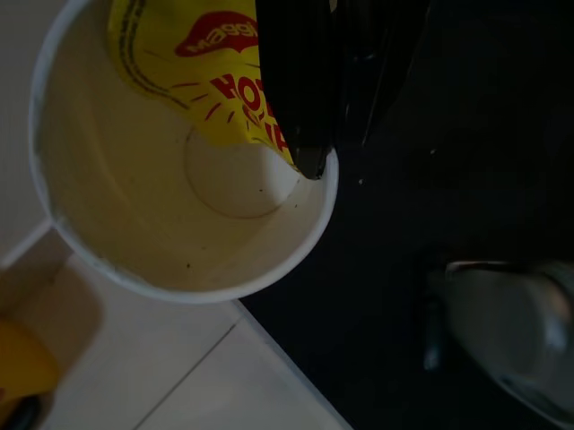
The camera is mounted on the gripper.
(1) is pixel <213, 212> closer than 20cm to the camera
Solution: yes
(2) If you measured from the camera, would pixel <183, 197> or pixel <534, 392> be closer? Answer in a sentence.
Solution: The nearer one is pixel <183, 197>.
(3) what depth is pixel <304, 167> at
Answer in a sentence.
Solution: I'd estimate 9.0cm.
